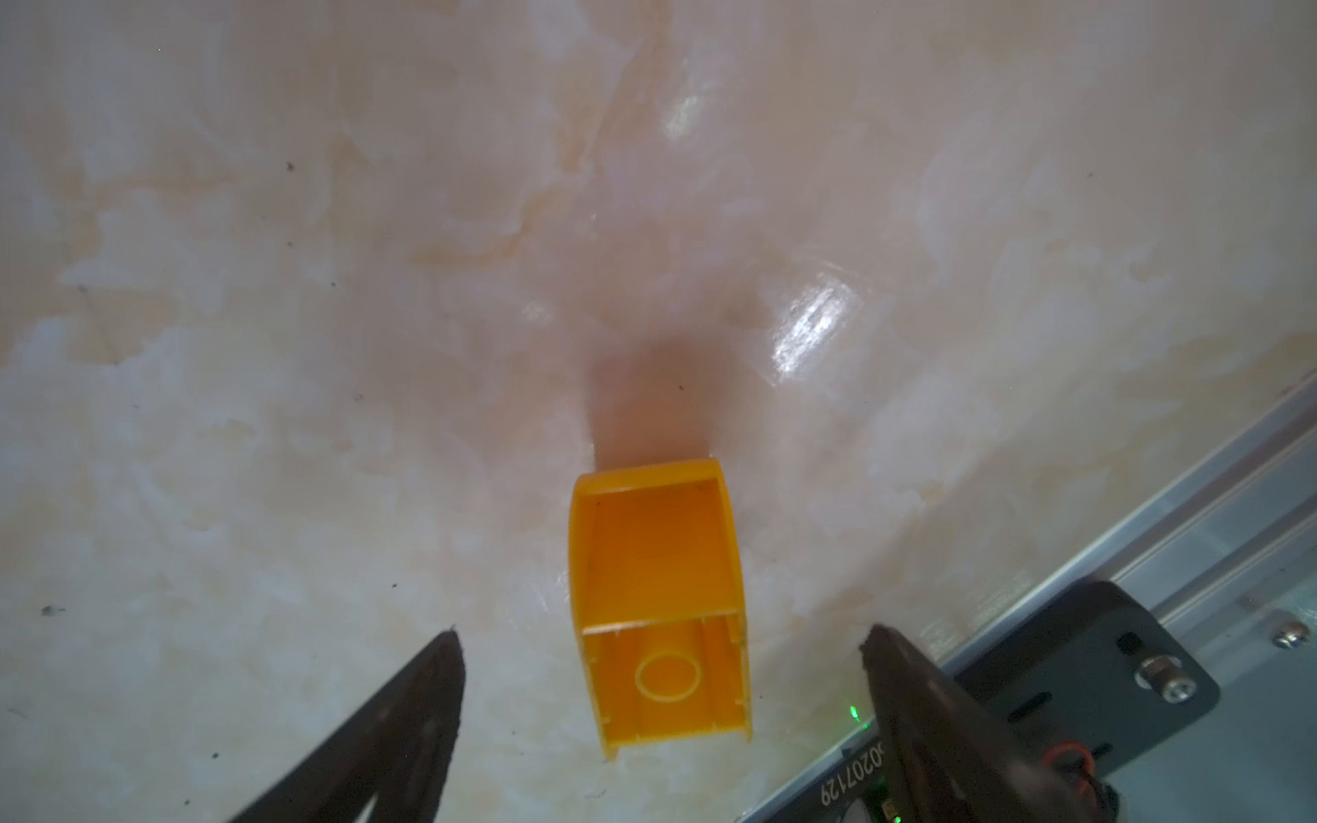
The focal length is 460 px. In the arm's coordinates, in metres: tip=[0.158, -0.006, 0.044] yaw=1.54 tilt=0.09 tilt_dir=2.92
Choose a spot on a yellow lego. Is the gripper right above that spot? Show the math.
Yellow lego: pixel (659, 605)
Where the gripper would land: (659, 656)
Gap right in the image ≈ 0.001 m
Gap up in the image ≈ 0.016 m
Image right, in the arm's axes = (cos(yaw), sin(yaw)) = (cos(1.54), sin(1.54)) = (0.031, 1.000)
Image up, in the arm's axes = (-sin(yaw), cos(yaw)) = (-1.000, 0.031)
Move = gap right · image right + gap up · image up = 0.001 · (0.031, 1.000) + 0.016 · (-1.000, 0.031) = (-0.016, 0.001) m
Target = tip + move = (0.158, -0.006) + (-0.016, 0.001) = (0.142, -0.005) m
Length of the move = √((-0.016)² + 0.001²) = 0.016 m
Lined up (within 0.02 m)? 0.016 < 0.02, so yes
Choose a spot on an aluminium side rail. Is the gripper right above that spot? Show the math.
Aluminium side rail: pixel (1171, 529)
Where the gripper would land: (659, 656)
Gap right in the image ≈ 0.156 m
Gap up in the image ≈ -0.005 m (measured parallel to the ground, though from here the point appears above the landing spot)
Image right, in the arm's axes = (cos(yaw), sin(yaw)) = (cos(1.54), sin(1.54)) = (0.031, 1.000)
Image up, in the arm's axes = (-sin(yaw), cos(yaw)) = (-1.000, 0.031)
Move = gap right · image right + gap up · image up = 0.156 · (0.031, 1.000) + (-0.005) · (-1.000, 0.031) = (0.010, 0.156) m
Target = tip + move = (0.158, -0.006) + (0.010, 0.156) = (0.168, 0.150) m
Length of the move = √(0.010² + 0.156²) = 0.156 m
Lined up (within 0.02 m)? 0.156 ≥ 0.02, so no
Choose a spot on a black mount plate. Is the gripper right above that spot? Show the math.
Black mount plate: pixel (1069, 676)
Where the gripper would land: (659, 656)
Gap right in the image ≈ 0.131 m
Gap up in the image ≈ -0.050 m
Image right, in the arm's axes = (cos(yaw), sin(yaw)) = (cos(1.54), sin(1.54)) = (0.031, 1.000)
Image up, in the arm's axes = (-sin(yaw), cos(yaw)) = (-1.000, 0.031)
Move = gap right · image right + gap up · image up = 0.131 · (0.031, 1.000) + (-0.050) · (-1.000, 0.031) = (0.054, 0.129) m
Target = tip + move = (0.158, -0.006) + (0.054, 0.129) = (0.212, 0.123) m
Length of the move = √(0.054² + 0.129²) = 0.140 m
Lined up (within 0.02 m)? 0.140 ≥ 0.02, so no
